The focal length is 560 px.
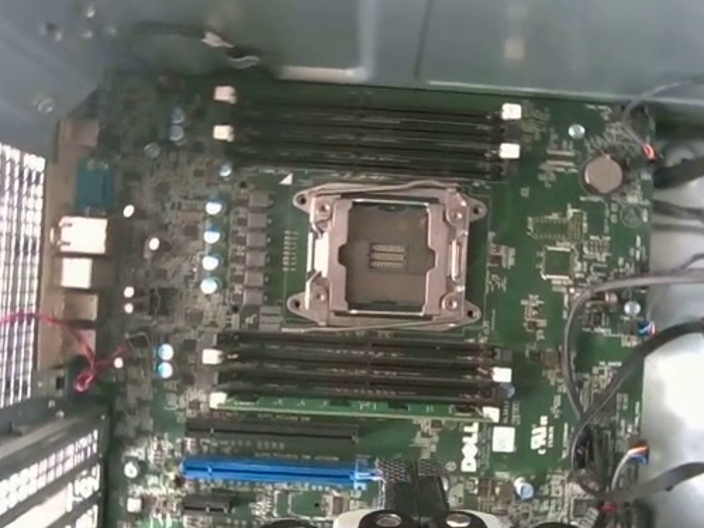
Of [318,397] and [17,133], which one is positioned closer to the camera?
[17,133]

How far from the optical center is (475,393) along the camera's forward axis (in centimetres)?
29.1

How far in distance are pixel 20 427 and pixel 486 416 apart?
0.218 metres

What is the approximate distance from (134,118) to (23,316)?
0.118m

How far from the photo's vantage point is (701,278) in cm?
23.6

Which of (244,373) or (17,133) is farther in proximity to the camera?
(244,373)

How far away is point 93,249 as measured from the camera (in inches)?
10.86

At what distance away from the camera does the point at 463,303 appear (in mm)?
292

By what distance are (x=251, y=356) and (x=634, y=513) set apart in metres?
0.226

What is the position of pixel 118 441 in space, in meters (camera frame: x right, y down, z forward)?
(-0.125, 0.096, 0.303)

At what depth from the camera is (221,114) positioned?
29.8 centimetres

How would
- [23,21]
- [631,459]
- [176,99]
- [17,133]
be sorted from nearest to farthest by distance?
[23,21] → [17,133] → [631,459] → [176,99]

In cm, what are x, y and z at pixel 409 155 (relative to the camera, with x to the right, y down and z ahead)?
(3.1, -5.8, 29.9)

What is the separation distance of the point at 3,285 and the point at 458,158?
0.732 ft

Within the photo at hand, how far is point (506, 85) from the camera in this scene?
0.289 meters

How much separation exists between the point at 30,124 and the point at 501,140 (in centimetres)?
22.3

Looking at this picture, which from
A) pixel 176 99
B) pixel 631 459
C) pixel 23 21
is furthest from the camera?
pixel 176 99

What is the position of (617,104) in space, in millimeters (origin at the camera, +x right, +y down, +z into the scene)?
(146, -87, 296)

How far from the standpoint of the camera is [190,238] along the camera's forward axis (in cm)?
30.4

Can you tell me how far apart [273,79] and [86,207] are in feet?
0.389

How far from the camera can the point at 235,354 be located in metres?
0.295

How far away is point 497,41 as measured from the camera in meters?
0.240
